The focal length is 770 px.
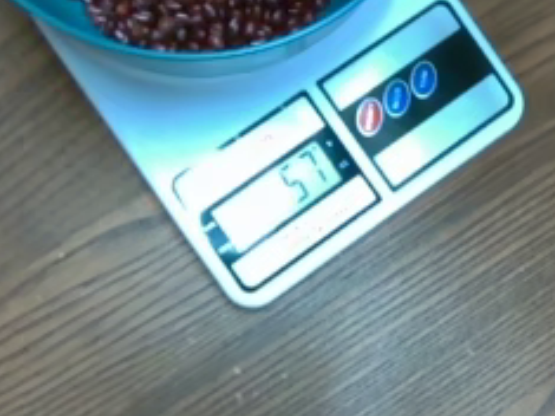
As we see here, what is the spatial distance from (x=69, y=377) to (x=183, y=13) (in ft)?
0.50

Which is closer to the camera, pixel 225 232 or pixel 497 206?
pixel 225 232

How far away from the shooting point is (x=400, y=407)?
316 mm

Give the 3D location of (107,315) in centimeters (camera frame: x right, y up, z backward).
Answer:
(-7.0, -4.5, -32.2)

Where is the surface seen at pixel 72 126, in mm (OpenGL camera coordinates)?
(-88, 35, -337)

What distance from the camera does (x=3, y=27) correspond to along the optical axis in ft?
1.13

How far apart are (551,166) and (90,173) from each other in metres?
0.20

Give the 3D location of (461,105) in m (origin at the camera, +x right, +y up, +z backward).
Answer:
(0.079, 0.044, -0.323)

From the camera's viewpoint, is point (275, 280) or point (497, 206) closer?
point (275, 280)

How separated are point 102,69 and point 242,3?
2.62 inches

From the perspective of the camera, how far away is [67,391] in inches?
12.47

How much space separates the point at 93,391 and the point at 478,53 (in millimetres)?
214

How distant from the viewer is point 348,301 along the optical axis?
324mm

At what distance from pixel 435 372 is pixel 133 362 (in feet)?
0.41

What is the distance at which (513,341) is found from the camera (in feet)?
1.05

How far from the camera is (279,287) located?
1.020ft

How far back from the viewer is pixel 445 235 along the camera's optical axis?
32.9cm

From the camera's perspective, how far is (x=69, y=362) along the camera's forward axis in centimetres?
31.9

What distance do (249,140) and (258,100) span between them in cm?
1.7

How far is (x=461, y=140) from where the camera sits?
32.2 centimetres
